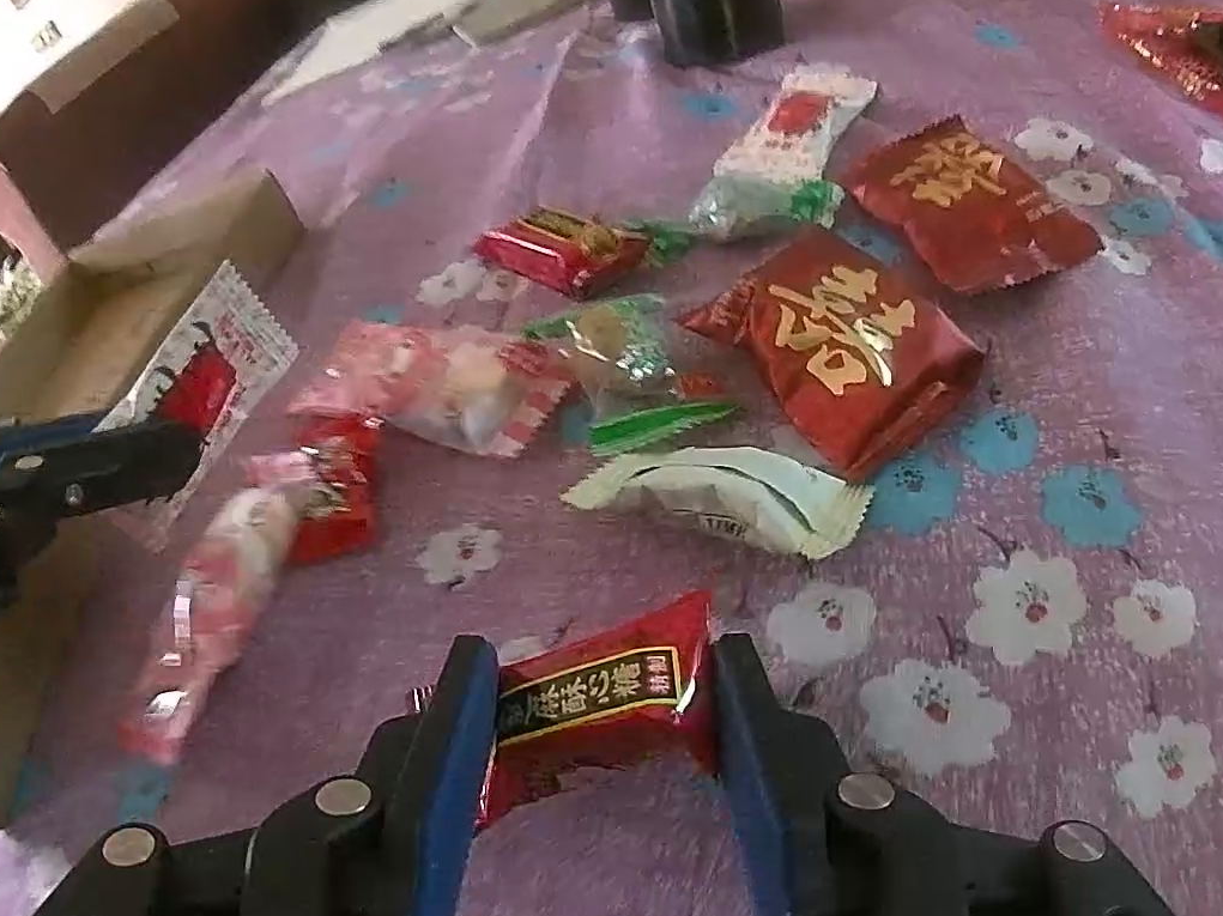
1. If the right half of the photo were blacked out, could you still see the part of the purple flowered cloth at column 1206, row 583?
No
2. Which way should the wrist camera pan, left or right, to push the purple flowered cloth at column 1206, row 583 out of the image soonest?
Left
